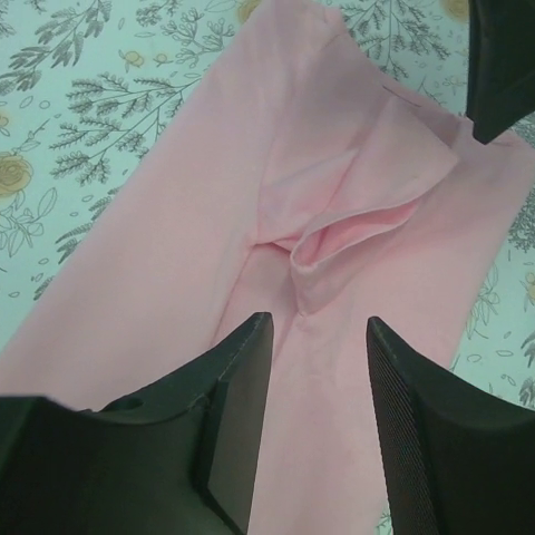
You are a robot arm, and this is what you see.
<question>What distance along the pointing axis separates the jaws from the pink shirt at (310, 192)? (in inches) Reply in plain English.</question>
<answer>About 6.2 in, forward only.</answer>
<question>Is the gripper's aim off the pink shirt at (310, 192) by no more than 1.3 in?</question>
<answer>no</answer>
